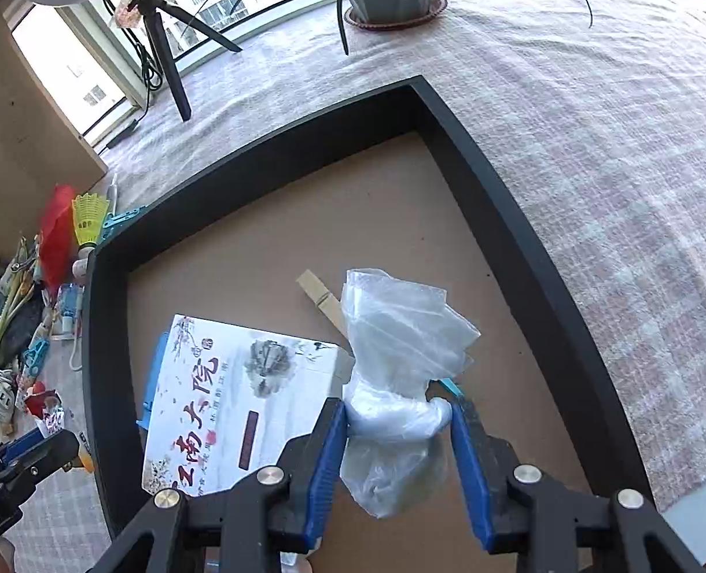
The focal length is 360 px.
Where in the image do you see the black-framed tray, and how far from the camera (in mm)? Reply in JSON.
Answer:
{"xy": [478, 156], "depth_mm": 186}

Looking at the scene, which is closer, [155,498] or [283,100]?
[155,498]

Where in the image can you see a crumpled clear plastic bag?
(397,358)

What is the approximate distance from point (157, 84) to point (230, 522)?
547mm

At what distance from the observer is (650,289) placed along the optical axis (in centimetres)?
17.2

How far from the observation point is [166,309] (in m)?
0.27

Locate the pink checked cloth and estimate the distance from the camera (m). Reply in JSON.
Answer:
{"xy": [658, 173], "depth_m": 0.198}

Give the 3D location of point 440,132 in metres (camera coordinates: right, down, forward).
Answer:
(0.054, -0.101, 0.211)

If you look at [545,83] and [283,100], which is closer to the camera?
[545,83]

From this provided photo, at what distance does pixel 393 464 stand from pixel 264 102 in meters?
0.37

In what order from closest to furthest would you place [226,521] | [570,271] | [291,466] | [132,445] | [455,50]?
1. [226,521]
2. [291,466]
3. [570,271]
4. [132,445]
5. [455,50]

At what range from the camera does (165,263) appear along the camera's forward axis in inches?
11.43

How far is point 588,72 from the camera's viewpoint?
0.841ft

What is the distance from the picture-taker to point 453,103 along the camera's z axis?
273 mm

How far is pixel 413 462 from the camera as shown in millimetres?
107

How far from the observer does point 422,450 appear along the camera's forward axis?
108mm

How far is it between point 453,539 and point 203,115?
480 mm

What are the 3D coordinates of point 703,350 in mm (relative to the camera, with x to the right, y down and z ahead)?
(226, 36, 144)

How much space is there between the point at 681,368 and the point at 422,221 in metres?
0.20

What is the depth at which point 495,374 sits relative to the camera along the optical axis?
7.24 inches

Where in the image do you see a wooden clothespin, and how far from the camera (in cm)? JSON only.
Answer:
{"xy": [322, 298], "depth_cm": 21.6}
